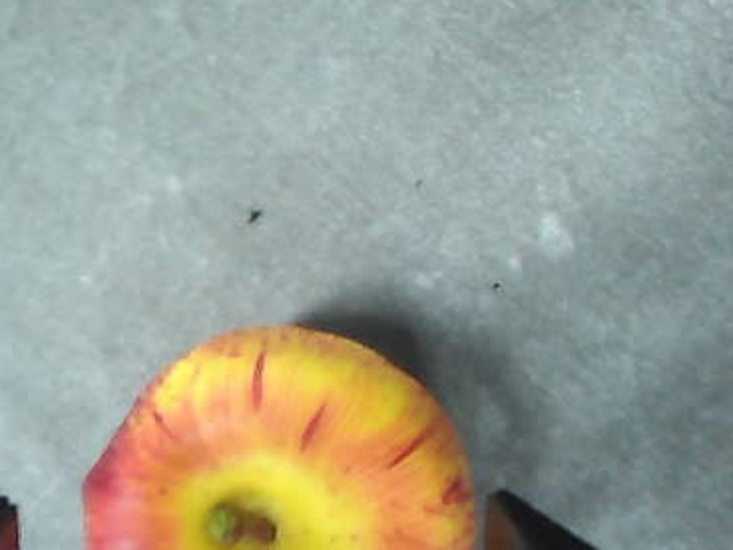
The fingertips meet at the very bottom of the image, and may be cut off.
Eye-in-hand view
Laterally, the apple at column 279, row 531 lies away from the gripper tips by 4 millimeters right.
Seen from the camera, the apple at column 279, row 531 lies at a depth of 144 millimeters.
In the eye-in-hand camera, the up/down gap between the gripper's aim and the apple at column 279, row 531 is 13 millimeters down.
